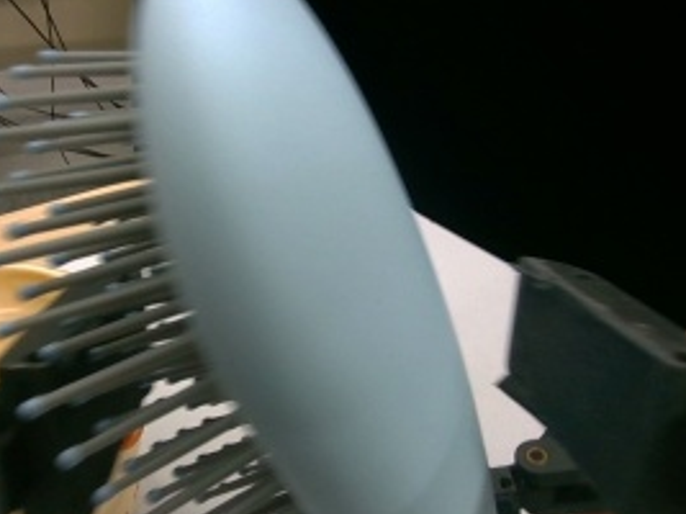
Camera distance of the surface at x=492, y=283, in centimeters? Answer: 46 centimeters
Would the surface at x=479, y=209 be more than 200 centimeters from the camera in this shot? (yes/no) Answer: no
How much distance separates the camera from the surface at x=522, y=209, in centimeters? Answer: 87 centimeters
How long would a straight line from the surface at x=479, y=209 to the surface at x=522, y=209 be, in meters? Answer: 0.07 meters
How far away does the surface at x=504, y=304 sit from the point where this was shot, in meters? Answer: 0.44 meters
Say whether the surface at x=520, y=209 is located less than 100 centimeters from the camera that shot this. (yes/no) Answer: yes
